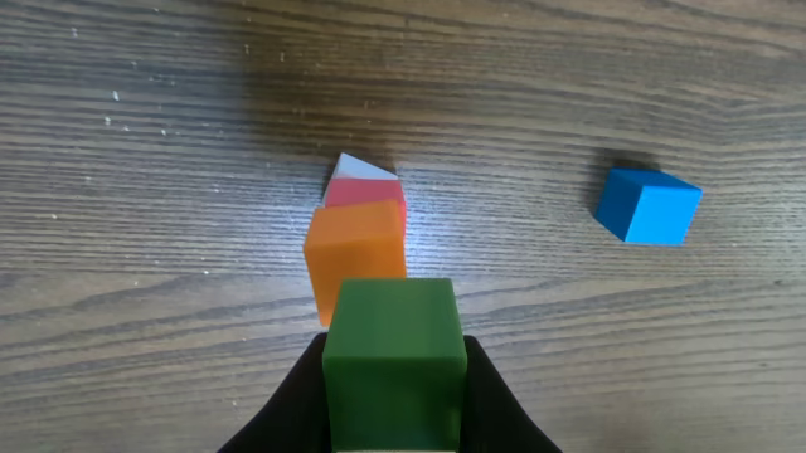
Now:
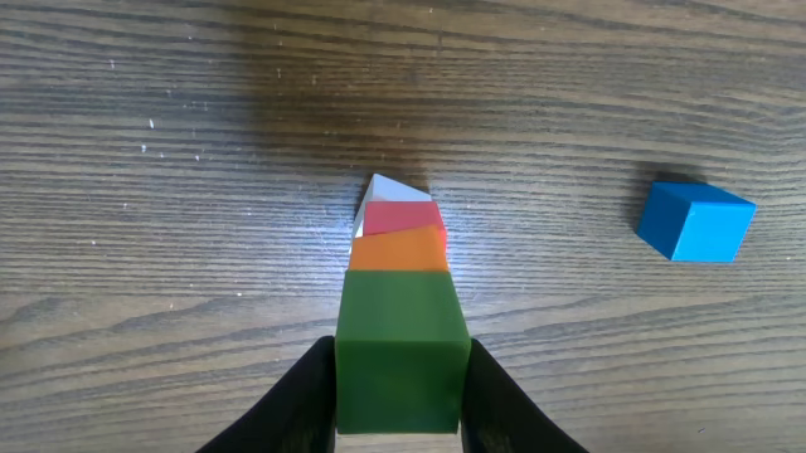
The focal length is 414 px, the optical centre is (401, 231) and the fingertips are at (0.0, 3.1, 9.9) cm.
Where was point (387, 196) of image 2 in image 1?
[353, 175]
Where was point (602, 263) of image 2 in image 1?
[563, 247]
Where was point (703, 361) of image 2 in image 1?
[657, 343]
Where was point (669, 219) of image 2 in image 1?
[623, 203]
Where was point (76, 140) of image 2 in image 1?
[36, 110]
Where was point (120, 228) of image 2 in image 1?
[82, 202]
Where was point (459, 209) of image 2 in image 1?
[424, 190]
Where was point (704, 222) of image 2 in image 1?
[655, 205]
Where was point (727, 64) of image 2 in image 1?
[678, 57]
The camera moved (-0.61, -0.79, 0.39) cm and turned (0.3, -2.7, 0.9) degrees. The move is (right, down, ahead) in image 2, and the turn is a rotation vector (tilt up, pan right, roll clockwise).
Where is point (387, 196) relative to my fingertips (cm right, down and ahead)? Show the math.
In image 1: (353, 175)
Lens distortion: small
Without the rotation = (353, 175) rotated by (-0.3, 2.7, -0.9) degrees = (372, 178)
Parallax in y = 178 - 196 = -18 px
Pixels from centre = 178 - 231 = -53 px
Depth = (focal length × move down - pixels from centre × move ahead) / parallax = (414 × (-0.79) - (-53) × 0.39) / (-18) = (-327.06 - (-20.67)) / (-18) = -306.39 / (-18) = 17.0 cm
Right of the camera = (x - centre x) × depth / focal length = (387 - 401) × 17.0 / 414 = -0.6 cm
Down from the camera = (y - centre y) × depth / focal length = (196 - 231) × 17.0 / 414 = -1.4 cm
Offset = (right, down, depth) - fingertips = (-0.6, -1.4, 17.0) - (0.0, 3.1, 9.9) = (-0.6, -4.5, 7.1) cm
Would closing now pinch that exact spot? no
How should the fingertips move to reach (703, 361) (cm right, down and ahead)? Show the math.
In image 1: (657, 343)
Lens distortion: small
Without the rotation = (657, 343) rotated by (-0.3, 2.7, -0.9) degrees = (687, 345)
Parallax in x = 687 - 703 = -16 px
Pixels from centre = 687 - 401 = 286 px
Depth = (focal length × move right - pixels from centre × move ahead) / parallax = (414 × (-0.61) - 286 × 0.39) / (-16) = (-252.54 - 111.54) / (-16) = -364.08 / (-16) = 22.8 cm
Right of the camera ≈ 16.8 cm
Down from the camera ≈ 7.3 cm
Offset = (right, down, depth) - fingertips = (16.8, 7.3, 22.8) - (0.0, 3.1, 9.9) = (16.8, 4.2, 12.9) cm
Would closing now pinch that exact spot? no
